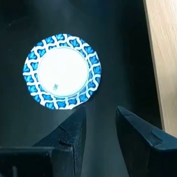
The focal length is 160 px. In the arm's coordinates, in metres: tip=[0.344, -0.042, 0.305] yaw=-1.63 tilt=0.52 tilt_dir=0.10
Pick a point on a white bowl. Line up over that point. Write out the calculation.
White bowl: pixel (61, 71)
Going straight down, the gripper lands at: (104, 113)
Error right in the picture ≈ -0.111 m
Error up in the picture ≈ 0.108 m
Picture right, in the arm's axes = (cos(yaw), sin(yaw)) = (cos(-1.63), sin(-1.63)) = (-0.059, -0.998)
Picture up, in the arm's axes = (-sin(yaw), cos(yaw)) = (0.998, -0.059)
Move = error right × picture right + error up × picture up = -0.111 × (-0.059, -0.998) + 0.108 × (0.998, -0.059) = (0.114, 0.104) m
New position = tip + move = (0.344, -0.042) + (0.114, 0.104) = (0.458, 0.062) m
Distance to move = √(0.114² + 0.104²) = 0.154 m
Already lined up (within 0.02 m)? 0.154 ≥ 0.02, so no
